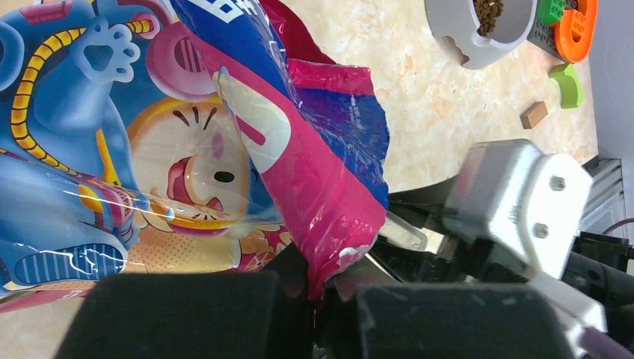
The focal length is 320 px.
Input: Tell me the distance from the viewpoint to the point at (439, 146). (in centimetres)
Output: The camera is 45.1 centimetres from the point at (439, 146).
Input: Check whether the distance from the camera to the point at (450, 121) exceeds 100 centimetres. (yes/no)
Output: no
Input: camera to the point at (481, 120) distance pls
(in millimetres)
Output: 485 millimetres or so.
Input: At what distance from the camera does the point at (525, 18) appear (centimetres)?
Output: Its depth is about 44.1 centimetres.
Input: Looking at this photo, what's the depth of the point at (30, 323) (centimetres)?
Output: Depth: 26.5 centimetres.
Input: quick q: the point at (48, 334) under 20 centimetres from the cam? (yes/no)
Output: no
